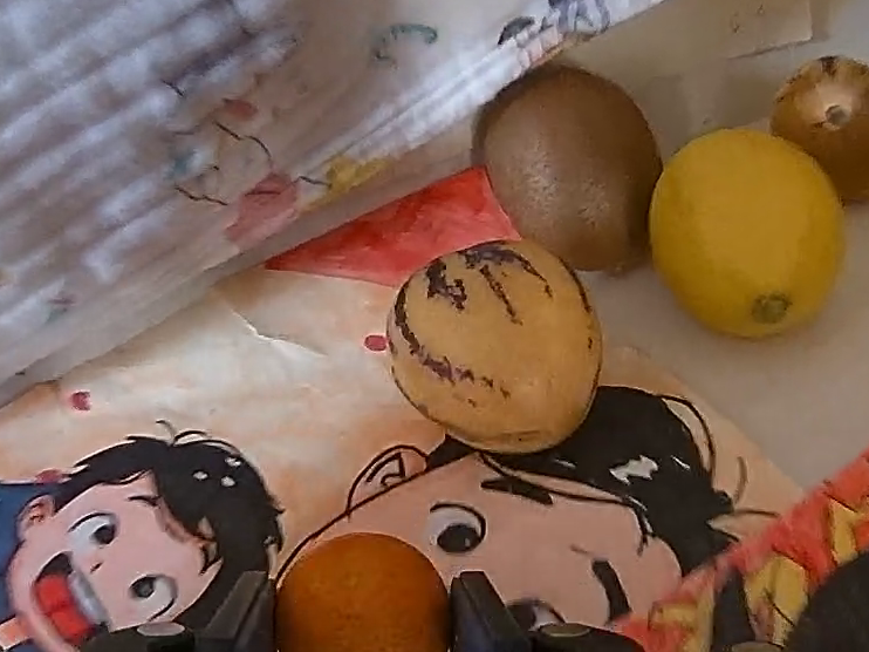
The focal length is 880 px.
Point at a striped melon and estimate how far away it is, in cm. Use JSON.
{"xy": [498, 347], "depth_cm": 19.3}
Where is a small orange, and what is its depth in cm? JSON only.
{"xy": [365, 620], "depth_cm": 12.5}
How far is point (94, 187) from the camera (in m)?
0.197
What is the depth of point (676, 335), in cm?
23.3
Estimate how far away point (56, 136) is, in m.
0.185
